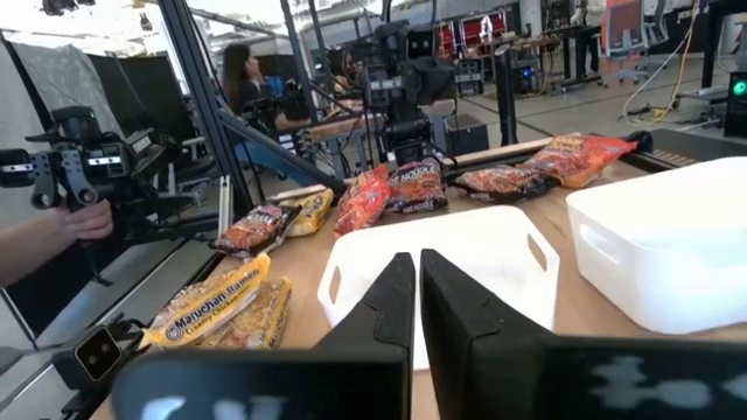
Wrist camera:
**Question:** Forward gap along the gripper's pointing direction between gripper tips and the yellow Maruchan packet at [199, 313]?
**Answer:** Roughly 211mm

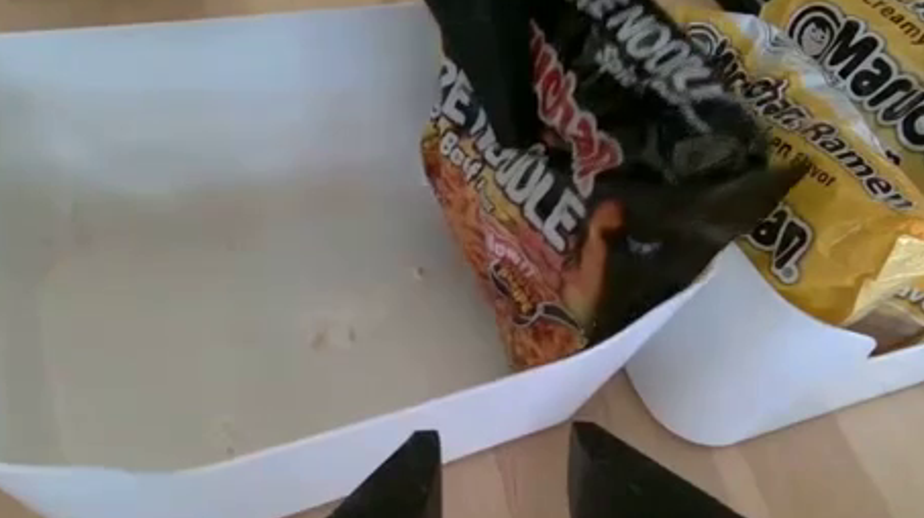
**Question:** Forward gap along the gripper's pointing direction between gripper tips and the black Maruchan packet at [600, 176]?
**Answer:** Roughly 78mm

